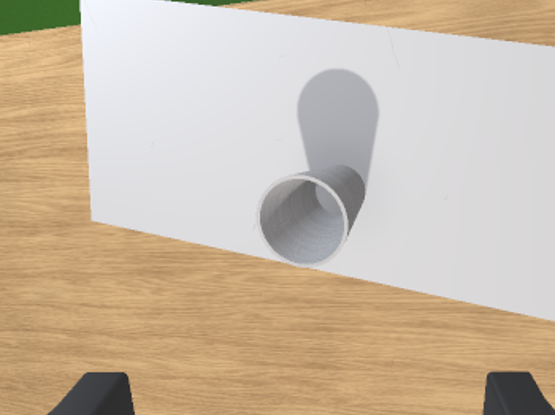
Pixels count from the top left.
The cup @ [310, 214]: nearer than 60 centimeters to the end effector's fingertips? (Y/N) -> Y
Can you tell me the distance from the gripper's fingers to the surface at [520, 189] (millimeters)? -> 367 millimeters
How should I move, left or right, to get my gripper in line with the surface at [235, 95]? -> Left
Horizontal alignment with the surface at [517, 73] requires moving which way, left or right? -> Right
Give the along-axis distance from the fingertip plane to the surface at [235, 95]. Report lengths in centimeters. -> 39 centimeters
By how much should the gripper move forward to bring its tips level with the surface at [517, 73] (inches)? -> 13 inches
